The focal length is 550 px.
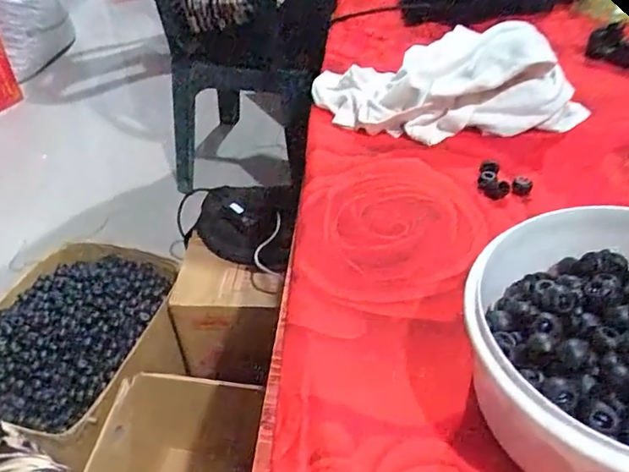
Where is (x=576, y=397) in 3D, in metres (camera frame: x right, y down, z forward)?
(0.118, 0.073, 0.247)

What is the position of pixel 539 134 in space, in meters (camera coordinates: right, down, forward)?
(0.202, -0.091, 0.492)

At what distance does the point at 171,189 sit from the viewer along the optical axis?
4.339ft

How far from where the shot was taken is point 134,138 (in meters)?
1.614

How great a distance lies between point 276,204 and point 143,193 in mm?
647

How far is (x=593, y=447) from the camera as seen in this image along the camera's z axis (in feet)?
0.708

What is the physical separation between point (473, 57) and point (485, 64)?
1.4 cm

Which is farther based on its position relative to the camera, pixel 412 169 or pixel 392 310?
pixel 412 169

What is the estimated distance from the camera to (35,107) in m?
1.715

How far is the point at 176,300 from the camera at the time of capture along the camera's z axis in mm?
772

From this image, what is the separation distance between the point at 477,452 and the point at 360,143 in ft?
1.015

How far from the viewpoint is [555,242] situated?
0.324 meters

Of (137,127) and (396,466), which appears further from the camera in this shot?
(137,127)

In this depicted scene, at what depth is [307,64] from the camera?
100.9cm

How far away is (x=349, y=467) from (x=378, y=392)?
0.049m

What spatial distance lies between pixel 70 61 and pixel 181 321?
140.0 cm

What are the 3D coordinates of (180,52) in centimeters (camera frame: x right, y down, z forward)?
(-26.8, -36.7, 109.7)

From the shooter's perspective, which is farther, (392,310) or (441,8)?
(441,8)

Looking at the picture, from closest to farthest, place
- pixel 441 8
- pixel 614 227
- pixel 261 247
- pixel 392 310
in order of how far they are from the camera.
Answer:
pixel 614 227 < pixel 392 310 < pixel 441 8 < pixel 261 247

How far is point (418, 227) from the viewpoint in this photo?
41.6 cm

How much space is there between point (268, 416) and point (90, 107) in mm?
1591

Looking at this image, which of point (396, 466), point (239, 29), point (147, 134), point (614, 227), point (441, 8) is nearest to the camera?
point (396, 466)

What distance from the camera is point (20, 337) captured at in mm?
751
